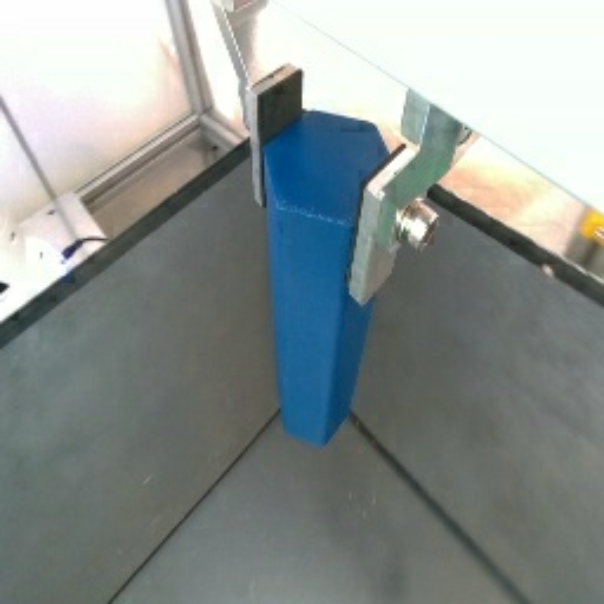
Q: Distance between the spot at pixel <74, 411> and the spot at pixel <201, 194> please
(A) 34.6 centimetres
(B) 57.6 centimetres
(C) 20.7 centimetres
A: C
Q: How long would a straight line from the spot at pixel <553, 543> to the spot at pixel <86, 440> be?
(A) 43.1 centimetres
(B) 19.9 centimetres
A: A
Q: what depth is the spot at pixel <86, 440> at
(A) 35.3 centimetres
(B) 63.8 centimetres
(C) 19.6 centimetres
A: A
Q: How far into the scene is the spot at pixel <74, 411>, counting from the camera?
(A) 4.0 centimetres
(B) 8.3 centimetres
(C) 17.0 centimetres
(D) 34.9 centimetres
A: D
